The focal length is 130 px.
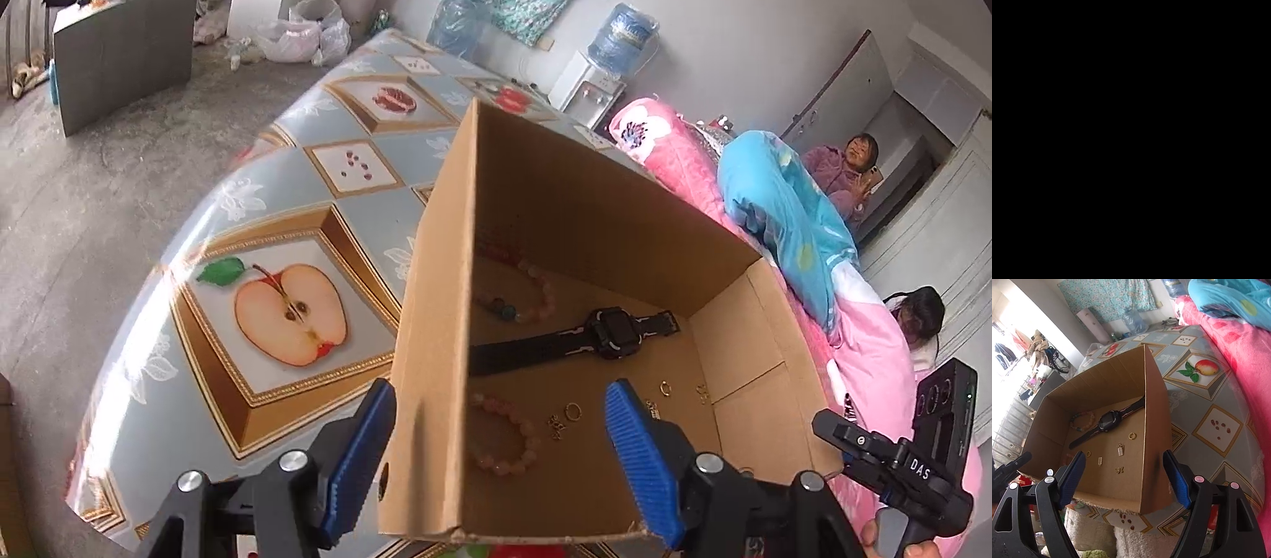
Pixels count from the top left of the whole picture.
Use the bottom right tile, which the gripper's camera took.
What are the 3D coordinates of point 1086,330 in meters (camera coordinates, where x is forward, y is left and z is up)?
(1.717, 0.715, 1.435)

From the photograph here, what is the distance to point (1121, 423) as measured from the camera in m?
0.261

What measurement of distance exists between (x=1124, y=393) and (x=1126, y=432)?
8.5cm

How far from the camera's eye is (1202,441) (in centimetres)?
16.8

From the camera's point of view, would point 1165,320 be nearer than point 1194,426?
No

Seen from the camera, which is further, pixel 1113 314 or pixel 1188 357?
pixel 1113 314

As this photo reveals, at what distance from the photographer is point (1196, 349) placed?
266 mm

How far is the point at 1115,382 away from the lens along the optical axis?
25.3 centimetres

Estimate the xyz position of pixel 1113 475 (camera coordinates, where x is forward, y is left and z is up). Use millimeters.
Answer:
(210, 30, -98)

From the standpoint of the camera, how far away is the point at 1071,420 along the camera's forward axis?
35.7 cm

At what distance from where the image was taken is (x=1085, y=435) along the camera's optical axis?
290 mm

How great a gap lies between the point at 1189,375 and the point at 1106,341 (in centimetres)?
196.8

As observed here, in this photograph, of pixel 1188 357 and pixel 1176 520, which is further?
pixel 1188 357

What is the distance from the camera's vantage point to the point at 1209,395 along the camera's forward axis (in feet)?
0.647

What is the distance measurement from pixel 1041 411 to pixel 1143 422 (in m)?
0.258

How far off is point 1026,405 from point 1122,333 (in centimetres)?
219.0

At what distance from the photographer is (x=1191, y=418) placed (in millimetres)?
196
